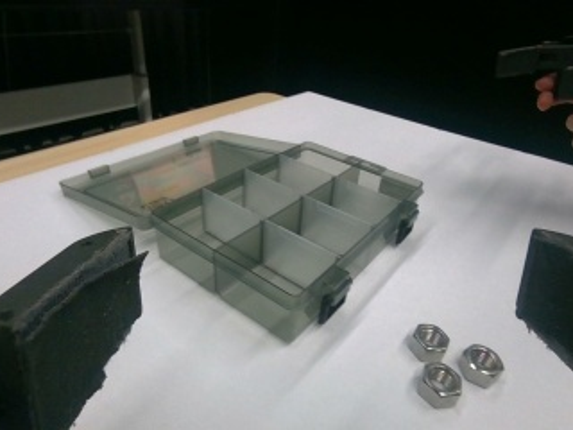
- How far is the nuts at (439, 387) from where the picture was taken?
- 21.9 cm
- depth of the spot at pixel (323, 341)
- 24.4 cm
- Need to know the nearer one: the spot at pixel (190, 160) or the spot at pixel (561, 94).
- The spot at pixel (561, 94)
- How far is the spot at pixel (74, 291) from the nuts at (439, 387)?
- 21.6 cm
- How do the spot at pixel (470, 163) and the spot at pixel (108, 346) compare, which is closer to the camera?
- The spot at pixel (108, 346)
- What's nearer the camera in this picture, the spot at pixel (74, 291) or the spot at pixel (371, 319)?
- The spot at pixel (74, 291)
